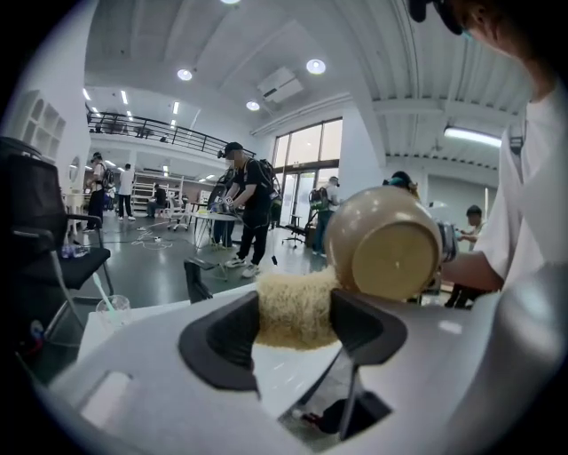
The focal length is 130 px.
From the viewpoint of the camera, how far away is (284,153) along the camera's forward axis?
581.6cm

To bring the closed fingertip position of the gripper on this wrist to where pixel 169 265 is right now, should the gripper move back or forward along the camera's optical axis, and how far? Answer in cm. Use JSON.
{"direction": "forward", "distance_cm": 121.8}

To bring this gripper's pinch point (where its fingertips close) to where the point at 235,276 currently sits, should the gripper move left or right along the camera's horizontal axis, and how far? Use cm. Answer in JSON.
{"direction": "left", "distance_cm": 66.3}

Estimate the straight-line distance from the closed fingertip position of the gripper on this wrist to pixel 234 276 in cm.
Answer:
159.9

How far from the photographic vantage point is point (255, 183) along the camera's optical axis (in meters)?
1.425

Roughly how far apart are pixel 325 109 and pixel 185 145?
574.2cm

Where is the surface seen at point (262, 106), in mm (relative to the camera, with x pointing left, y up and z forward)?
(1272, 5211, 4652)

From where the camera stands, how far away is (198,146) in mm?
4596

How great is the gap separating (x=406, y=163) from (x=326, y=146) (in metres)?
2.837

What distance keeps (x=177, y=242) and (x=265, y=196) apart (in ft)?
6.767

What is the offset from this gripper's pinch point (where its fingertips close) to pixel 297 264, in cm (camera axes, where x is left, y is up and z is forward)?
(-10.4, -62.4, 214.5)

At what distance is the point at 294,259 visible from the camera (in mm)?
2486

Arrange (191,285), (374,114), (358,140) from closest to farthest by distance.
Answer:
(191,285), (374,114), (358,140)

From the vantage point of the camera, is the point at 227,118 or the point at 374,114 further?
the point at 227,118

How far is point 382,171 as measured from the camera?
2979 mm

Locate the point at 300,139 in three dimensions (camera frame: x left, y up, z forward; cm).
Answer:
(-39.5, 371.5, 525.5)

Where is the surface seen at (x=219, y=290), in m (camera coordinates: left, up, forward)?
(0.709, -0.645, 1.158)

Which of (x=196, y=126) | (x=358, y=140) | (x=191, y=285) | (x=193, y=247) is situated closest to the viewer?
(x=191, y=285)

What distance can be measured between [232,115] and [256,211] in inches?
255.40

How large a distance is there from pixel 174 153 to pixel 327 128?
19.681 ft

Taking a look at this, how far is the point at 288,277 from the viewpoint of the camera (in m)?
0.099

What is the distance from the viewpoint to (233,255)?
210.0 cm

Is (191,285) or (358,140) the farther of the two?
(358,140)

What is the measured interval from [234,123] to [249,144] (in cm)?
128.8

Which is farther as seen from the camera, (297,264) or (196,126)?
(196,126)

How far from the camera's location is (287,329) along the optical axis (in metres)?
0.081

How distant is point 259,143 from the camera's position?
20.052 ft
